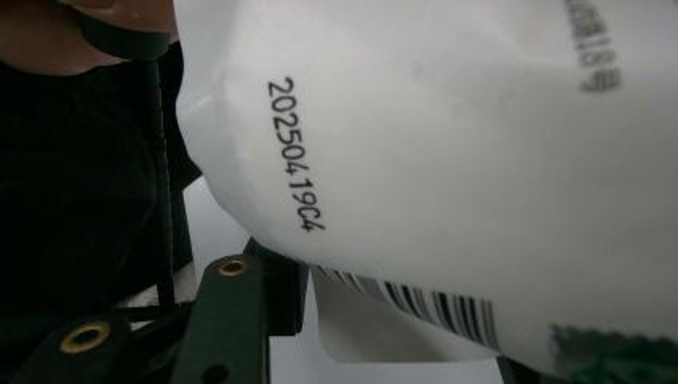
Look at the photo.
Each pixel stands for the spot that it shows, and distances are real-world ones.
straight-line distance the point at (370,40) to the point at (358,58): 3mm
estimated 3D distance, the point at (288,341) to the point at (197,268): 136mm
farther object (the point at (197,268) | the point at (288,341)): the point at (197,268)
